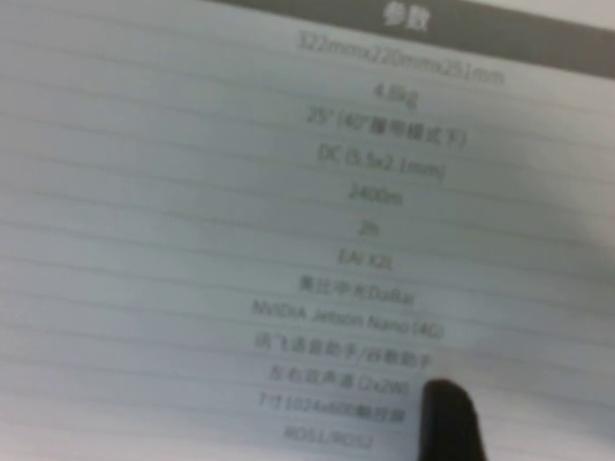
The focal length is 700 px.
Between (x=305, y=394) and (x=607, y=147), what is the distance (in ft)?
0.213

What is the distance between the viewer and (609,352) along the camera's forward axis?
0.389 ft

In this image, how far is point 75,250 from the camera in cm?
11.5

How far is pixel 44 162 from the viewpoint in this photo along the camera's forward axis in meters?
0.114

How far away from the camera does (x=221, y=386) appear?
11.8 cm

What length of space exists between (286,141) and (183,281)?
0.029 m

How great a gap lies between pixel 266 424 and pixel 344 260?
0.031 m

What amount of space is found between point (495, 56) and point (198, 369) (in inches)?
2.80

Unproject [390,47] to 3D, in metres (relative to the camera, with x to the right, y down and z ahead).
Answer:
(0.013, -0.030, 0.113)

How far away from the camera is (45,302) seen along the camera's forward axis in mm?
116

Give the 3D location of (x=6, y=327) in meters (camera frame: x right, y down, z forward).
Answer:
(-0.049, 0.016, 0.116)

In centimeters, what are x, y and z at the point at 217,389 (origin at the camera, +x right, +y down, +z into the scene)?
(-1.5, 2.7, 11.8)

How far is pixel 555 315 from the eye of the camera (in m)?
0.118

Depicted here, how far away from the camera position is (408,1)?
11.3 cm

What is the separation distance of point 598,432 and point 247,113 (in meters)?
0.081

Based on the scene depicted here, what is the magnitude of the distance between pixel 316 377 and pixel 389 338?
1.4cm

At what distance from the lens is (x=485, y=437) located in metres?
0.119

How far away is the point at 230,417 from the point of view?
0.118 metres
